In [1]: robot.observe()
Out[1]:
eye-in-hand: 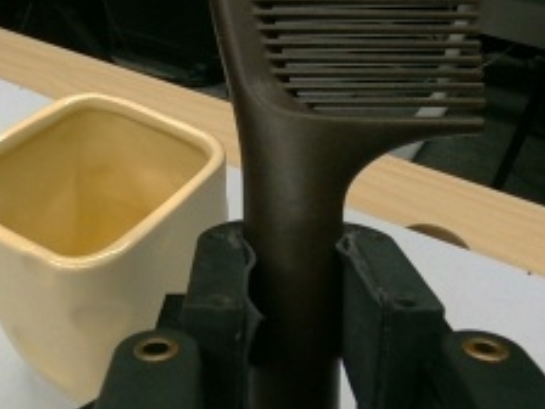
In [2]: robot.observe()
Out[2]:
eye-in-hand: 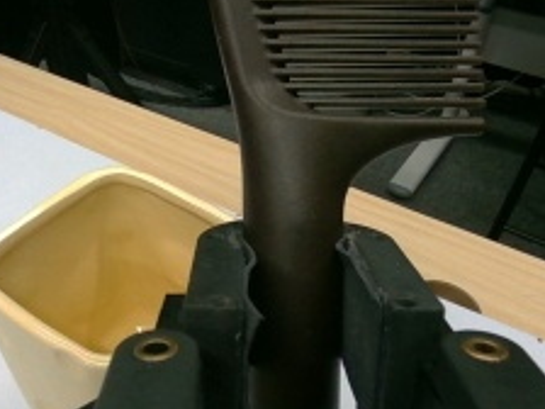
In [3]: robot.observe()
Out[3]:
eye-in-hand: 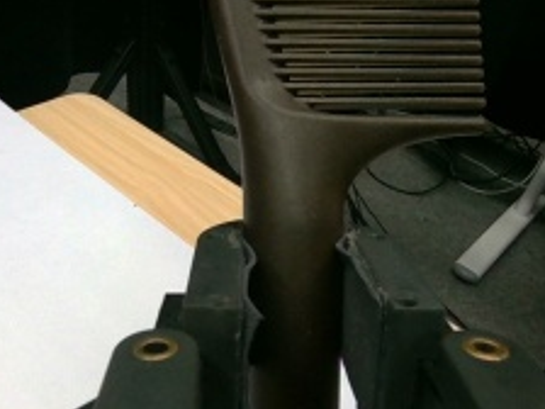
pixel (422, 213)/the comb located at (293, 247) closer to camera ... the comb located at (293, 247)
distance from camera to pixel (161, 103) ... 1512 mm
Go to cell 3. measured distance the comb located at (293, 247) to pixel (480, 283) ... 1333 mm
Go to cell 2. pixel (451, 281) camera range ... 362 mm
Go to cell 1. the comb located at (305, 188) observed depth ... 77 mm
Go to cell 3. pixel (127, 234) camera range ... 369 mm
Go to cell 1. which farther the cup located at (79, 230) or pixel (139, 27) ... pixel (139, 27)
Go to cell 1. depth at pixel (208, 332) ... 67 mm
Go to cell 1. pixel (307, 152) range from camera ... 77 mm
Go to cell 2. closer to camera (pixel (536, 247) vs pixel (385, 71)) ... pixel (385, 71)
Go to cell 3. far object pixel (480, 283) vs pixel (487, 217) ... pixel (487, 217)
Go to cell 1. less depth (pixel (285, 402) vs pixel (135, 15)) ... pixel (285, 402)
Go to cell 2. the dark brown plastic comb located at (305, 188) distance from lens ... 78 mm
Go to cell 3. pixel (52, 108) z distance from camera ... 513 mm
